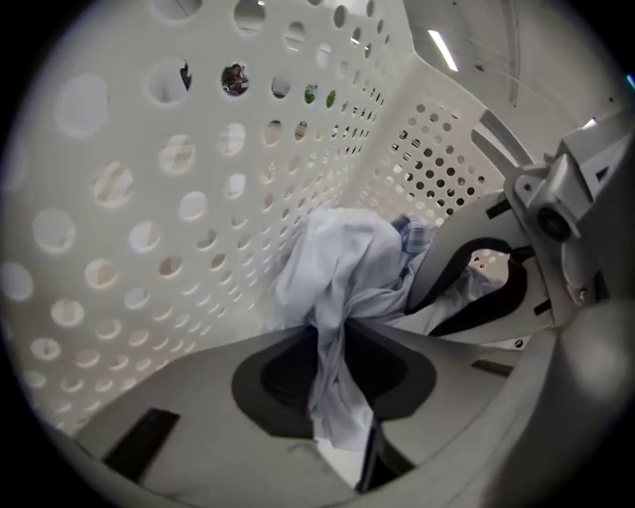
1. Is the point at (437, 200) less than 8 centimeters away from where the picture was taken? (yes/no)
No.
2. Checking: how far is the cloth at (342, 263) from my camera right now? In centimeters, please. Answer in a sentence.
The camera sees the cloth at (342, 263) at a depth of 10.9 centimeters.
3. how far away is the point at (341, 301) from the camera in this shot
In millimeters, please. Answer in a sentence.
From where the picture was taken, the point at (341, 301) is about 101 millimeters away.
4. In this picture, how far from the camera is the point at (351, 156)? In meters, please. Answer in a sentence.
Looking through the camera, the point at (351, 156) is about 0.117 meters away.
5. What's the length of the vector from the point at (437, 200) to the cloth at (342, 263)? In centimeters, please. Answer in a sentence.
The distance from the point at (437, 200) to the cloth at (342, 263) is 13.1 centimeters.
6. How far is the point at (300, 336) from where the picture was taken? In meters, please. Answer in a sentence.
From the lens, the point at (300, 336) is about 0.076 meters away.
